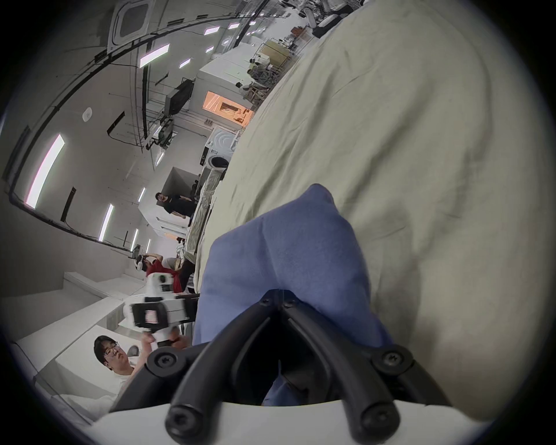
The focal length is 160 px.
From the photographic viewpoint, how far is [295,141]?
0.746ft

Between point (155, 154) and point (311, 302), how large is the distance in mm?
9153

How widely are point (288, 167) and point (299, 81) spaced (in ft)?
1.182

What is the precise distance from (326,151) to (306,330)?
159mm

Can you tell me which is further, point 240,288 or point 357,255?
point 240,288

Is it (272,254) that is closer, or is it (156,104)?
(272,254)

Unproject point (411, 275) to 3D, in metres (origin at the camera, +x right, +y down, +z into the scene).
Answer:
(0.070, 0.027, 0.065)

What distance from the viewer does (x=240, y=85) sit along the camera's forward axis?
499.6cm

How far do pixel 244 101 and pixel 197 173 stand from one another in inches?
149.98

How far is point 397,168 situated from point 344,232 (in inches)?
2.24

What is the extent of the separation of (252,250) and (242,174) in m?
0.419

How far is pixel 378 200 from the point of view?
0.094m

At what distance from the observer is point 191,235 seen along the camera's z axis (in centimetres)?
161.1

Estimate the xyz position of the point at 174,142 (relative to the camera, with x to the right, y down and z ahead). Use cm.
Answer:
(-487.0, -378.8, 616.5)

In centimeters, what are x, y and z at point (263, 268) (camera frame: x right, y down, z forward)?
(-1.0, 3.3, 11.4)

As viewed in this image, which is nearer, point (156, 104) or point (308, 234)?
point (308, 234)

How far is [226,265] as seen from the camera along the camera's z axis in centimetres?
14.2

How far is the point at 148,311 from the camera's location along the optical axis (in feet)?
0.488

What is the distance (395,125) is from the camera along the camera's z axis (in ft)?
0.294

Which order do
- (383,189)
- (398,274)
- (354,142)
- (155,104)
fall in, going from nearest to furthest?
1. (398,274)
2. (383,189)
3. (354,142)
4. (155,104)

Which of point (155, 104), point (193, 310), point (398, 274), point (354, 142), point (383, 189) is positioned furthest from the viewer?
point (155, 104)

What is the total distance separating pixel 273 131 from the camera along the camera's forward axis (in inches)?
14.29

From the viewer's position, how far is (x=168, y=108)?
15.064ft
